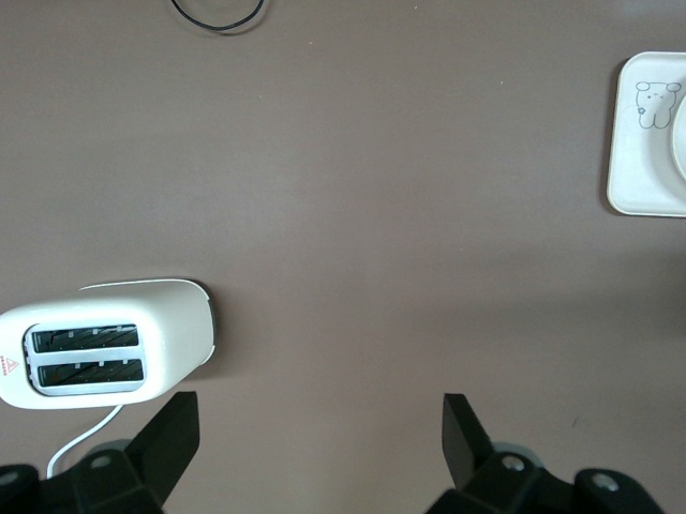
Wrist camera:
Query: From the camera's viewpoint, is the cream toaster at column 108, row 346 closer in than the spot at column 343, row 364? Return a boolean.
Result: true
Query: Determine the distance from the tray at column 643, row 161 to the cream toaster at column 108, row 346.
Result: about 753 mm
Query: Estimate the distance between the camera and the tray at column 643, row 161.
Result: about 576 mm
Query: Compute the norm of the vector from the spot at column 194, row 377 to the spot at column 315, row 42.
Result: about 528 mm
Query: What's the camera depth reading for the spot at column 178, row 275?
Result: about 624 mm
